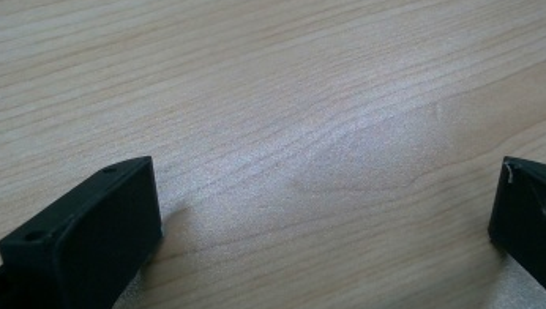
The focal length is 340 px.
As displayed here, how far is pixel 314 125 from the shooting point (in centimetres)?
11.2

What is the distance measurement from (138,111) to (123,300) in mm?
59

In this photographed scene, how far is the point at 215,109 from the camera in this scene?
116 millimetres

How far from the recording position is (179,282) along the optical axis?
3.67 inches

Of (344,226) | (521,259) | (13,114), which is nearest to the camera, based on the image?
(521,259)

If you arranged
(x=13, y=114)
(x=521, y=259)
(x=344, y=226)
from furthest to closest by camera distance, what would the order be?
1. (x=13, y=114)
2. (x=344, y=226)
3. (x=521, y=259)

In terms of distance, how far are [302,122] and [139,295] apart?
0.07 metres

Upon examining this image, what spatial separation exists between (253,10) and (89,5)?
0.07 meters

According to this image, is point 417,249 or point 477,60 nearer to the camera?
point 417,249

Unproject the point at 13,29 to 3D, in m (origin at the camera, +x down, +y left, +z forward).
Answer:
(-0.048, 0.099, 0.135)

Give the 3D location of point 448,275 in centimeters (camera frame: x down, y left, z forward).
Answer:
(3.3, -4.8, 9.1)

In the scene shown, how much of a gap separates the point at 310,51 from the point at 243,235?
0.07 m

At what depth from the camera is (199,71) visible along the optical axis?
0.12m

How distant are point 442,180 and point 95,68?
124 millimetres

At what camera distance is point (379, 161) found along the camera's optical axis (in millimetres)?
106

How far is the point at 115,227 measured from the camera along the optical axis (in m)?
0.07

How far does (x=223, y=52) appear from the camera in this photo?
12.7cm

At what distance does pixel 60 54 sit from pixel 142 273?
8.8cm

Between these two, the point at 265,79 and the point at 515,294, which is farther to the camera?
the point at 265,79

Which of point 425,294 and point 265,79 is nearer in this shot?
point 425,294

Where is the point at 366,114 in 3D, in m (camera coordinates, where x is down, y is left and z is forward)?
(-0.014, -0.032, 0.113)

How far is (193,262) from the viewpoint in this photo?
95 mm

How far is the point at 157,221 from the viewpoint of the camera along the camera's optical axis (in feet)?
0.30
